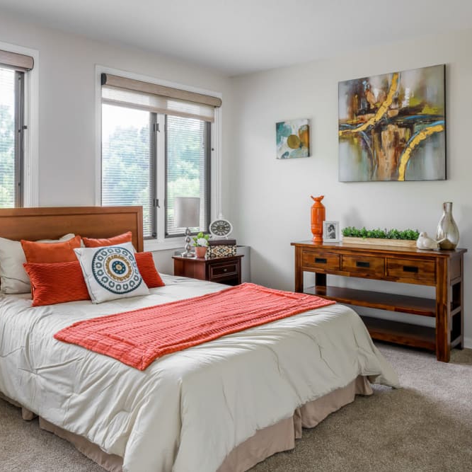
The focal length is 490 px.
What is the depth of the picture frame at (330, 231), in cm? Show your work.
Endpoints: (331, 220), (331, 242)
Actual size ≈ 19.4 cm
Size in the image = 242 - 220 = 22 px
Depth = focal length * actual size / size in the image = 490 * 19.4 / 22 = 432.1 cm
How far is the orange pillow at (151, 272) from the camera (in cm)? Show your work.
Endpoints: (141, 252), (156, 287)
Actual size ≈ 29.0 cm
Size in the image = sqrt((156 - 141)^2 + (287 - 252)^2) = 38 px
Depth = focal length * actual size / size in the image = 490 * 29.0 / 38 = 373.9 cm
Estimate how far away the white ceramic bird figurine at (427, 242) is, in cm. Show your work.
Endpoints: (415, 242), (438, 242)
Actual size ≈ 17.8 cm
Size in the image = 438 - 415 = 23 px
Depth = focal length * actual size / size in the image = 490 * 17.8 / 23 = 379.2 cm
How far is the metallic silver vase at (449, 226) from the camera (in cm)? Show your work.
Endpoints: (447, 201), (447, 250)
Actual size ≈ 37.7 cm
Size in the image = 250 - 201 = 49 px
Depth = focal length * actual size / size in the image = 490 * 37.7 / 49 = 377.0 cm
